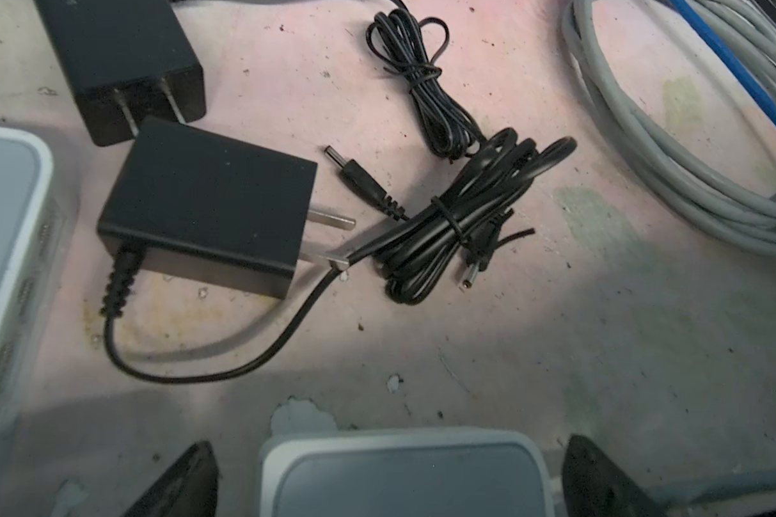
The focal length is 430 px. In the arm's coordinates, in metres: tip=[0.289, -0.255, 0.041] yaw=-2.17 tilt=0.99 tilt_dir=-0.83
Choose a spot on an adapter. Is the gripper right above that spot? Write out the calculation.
Adapter: at (132, 70)
Spot straight below the gripper: (378, 458)
Offset right in the picture ~ -0.072 m
Offset up in the picture ~ 0.091 m
Picture right, in the arm's axes = (cos(yaw), sin(yaw)) = (cos(-2.17), sin(-2.17)) = (-0.564, -0.826)
Picture up, in the arm's axes = (-sin(yaw), cos(yaw)) = (0.826, -0.564)
Move = offset right * picture right + offset up * picture up = -0.072 * (-0.564, -0.826) + 0.091 * (0.826, -0.564) = (0.116, 0.008) m
Target = tip + move = (0.289, -0.255) + (0.116, 0.008) = (0.405, -0.247) m
Distance to move = sqrt(0.116**2 + 0.008**2) = 0.116 m
Lined up (within 0.02 m)? 0.116 >= 0.02, so no
